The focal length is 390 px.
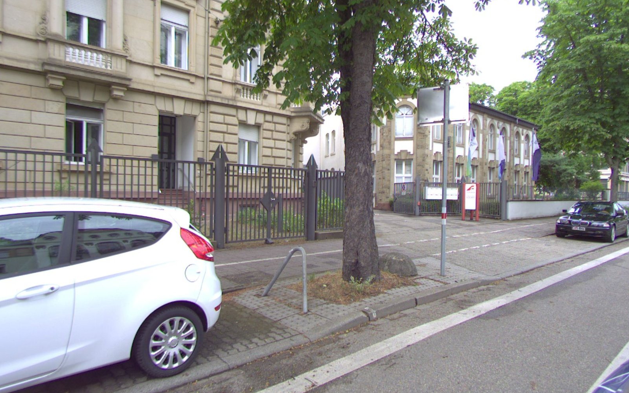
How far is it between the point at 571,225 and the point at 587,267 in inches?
265

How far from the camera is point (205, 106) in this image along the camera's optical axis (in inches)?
591

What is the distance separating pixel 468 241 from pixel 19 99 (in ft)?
45.6

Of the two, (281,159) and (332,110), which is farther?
(281,159)

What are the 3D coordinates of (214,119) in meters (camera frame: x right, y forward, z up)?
(-3.92, 15.19, 2.92)

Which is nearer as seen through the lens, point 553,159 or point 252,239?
point 252,239

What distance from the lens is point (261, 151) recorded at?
1687cm

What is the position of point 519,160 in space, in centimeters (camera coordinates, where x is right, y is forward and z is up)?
(1885, 3697, 322)

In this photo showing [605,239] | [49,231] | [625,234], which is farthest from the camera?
[625,234]

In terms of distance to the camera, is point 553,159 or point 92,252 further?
point 553,159

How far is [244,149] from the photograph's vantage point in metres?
16.7

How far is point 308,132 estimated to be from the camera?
19.6m

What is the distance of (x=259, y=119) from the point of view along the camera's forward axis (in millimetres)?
16653

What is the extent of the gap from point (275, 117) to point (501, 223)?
443 inches

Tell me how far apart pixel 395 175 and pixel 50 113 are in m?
20.2

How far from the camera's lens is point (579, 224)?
14264 mm

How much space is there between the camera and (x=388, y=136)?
86.8 ft

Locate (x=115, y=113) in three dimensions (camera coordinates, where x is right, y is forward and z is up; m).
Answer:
(-6.70, 12.84, 2.69)

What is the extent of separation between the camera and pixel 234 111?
15.8 metres

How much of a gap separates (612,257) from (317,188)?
7613mm

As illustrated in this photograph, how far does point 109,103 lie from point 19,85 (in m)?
2.48

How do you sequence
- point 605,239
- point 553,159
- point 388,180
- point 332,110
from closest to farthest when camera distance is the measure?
point 332,110 → point 605,239 → point 388,180 → point 553,159

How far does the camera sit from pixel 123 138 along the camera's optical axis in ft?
42.8
